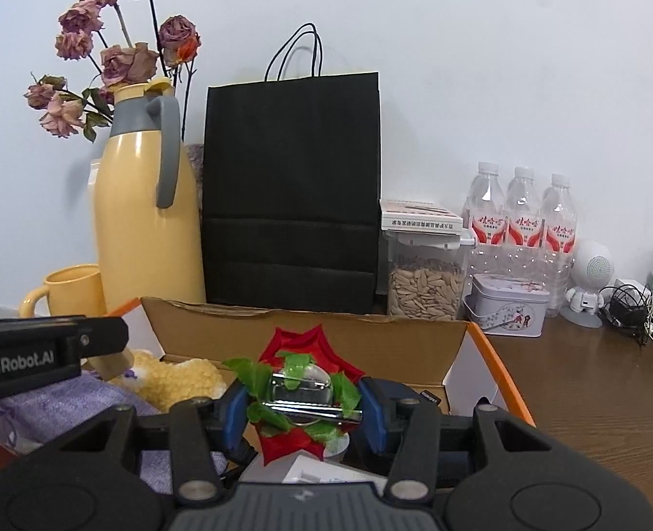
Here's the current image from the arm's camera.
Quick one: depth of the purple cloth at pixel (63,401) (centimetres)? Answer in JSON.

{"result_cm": 16.0}

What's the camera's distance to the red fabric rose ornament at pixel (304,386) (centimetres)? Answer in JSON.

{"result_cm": 13.0}

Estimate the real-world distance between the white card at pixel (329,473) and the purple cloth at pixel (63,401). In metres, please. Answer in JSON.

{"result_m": 0.162}

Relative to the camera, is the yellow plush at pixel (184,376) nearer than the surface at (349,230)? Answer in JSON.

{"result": true}

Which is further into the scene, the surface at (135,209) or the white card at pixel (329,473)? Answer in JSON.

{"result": "surface at (135,209)"}

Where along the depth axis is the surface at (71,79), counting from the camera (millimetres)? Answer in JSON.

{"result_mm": 598}

